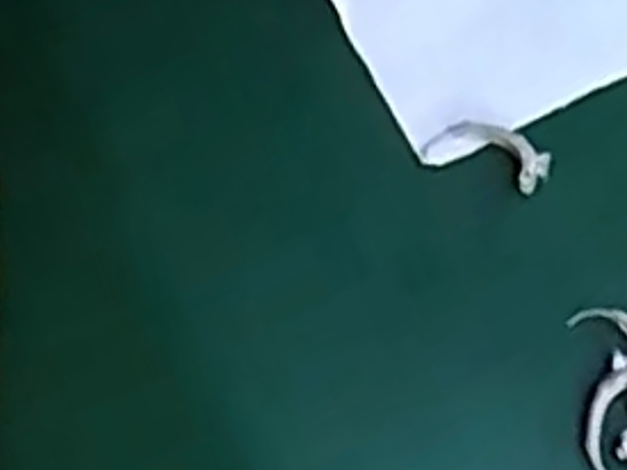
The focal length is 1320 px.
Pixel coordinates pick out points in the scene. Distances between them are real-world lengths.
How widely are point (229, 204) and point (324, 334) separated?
0.107 ft

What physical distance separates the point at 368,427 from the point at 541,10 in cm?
8.8

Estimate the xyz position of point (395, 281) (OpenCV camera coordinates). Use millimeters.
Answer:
(15, 9, 249)

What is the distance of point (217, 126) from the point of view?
0.27 metres

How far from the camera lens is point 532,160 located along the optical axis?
9.67 inches

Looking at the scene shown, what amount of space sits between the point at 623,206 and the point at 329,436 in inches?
2.74

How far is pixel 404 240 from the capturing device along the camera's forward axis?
0.25 m

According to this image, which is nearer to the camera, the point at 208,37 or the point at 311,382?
the point at 311,382

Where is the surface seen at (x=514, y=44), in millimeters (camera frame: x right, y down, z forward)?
(39, -37, 255)

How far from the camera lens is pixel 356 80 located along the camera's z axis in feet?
0.85

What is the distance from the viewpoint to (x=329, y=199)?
25.4 cm

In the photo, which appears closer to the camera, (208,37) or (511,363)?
(511,363)

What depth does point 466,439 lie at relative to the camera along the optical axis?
23.8cm

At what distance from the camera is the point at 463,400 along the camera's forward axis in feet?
0.79

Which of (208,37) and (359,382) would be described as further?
(208,37)

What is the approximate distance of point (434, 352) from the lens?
24.5 centimetres

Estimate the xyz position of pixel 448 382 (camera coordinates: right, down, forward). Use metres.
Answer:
(0.025, 0.027, 0.242)

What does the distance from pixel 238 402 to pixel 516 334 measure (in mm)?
53

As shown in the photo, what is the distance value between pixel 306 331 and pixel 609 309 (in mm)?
56

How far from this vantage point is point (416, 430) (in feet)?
0.79
